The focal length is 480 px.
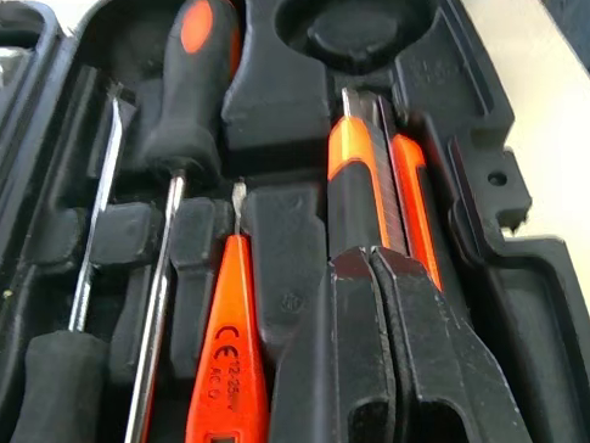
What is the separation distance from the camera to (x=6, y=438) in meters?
0.114

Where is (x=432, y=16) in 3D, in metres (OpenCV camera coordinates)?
(0.048, -0.071, 0.167)

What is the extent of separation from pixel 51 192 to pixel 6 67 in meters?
0.072

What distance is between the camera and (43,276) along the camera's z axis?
13.6 centimetres

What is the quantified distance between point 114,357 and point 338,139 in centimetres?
7.9

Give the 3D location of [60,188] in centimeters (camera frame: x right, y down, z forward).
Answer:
(-7.0, -1.0, 15.0)

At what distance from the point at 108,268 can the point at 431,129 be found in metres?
0.097

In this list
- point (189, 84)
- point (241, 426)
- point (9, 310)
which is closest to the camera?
point (241, 426)

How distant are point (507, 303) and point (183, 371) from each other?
77 mm

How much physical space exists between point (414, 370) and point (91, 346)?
0.089m

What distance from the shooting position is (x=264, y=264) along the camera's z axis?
0.407 feet

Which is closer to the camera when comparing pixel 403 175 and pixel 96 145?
pixel 403 175

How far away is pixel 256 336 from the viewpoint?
0.375ft

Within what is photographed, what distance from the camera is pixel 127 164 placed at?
156 millimetres

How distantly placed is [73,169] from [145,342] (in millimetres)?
65

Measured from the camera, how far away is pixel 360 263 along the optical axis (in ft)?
0.285

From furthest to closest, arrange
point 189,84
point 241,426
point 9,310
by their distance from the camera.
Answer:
point 189,84 → point 9,310 → point 241,426

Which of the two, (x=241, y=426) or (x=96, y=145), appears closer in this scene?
(x=241, y=426)

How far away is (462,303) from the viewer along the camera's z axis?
0.373ft

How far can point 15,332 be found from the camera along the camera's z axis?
0.125 m

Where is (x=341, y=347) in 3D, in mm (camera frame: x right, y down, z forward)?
(6, 16, 60)

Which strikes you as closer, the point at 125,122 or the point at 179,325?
the point at 179,325

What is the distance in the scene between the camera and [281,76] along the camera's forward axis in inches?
6.28
